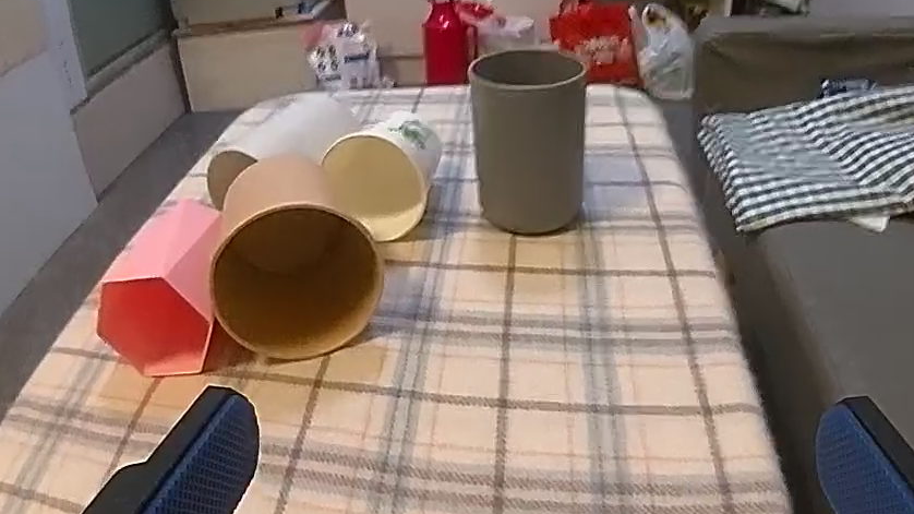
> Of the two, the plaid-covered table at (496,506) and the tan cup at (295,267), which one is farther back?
The tan cup
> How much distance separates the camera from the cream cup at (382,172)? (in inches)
16 inches
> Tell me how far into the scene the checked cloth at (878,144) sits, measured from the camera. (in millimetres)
872 millimetres
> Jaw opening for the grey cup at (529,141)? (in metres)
0.07 metres
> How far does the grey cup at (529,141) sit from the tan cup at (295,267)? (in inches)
6 inches
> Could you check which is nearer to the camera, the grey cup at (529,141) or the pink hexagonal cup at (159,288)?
The pink hexagonal cup
